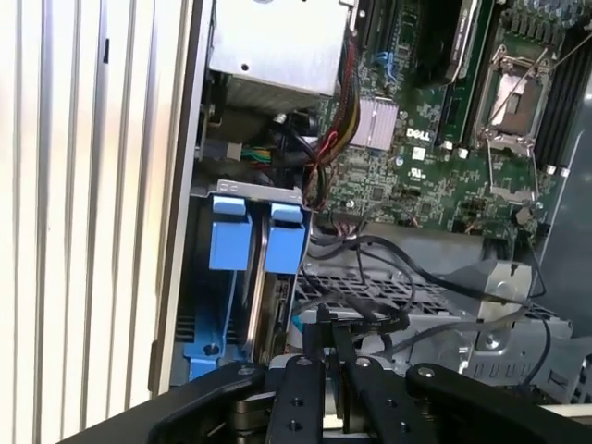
true distance the spot at pixel (x=217, y=221) to the spot at pixel (x=102, y=237):
7 inches
the spot at pixel (x=356, y=185) distance from viewpoint:
14 inches
distance camera to the spot at pixel (x=217, y=221):
8 inches
the spot at pixel (x=245, y=363)-the spot at pixel (x=102, y=237) closer to camera:
the spot at pixel (x=245, y=363)
the spot at pixel (x=31, y=324) depth estimate:
12 inches
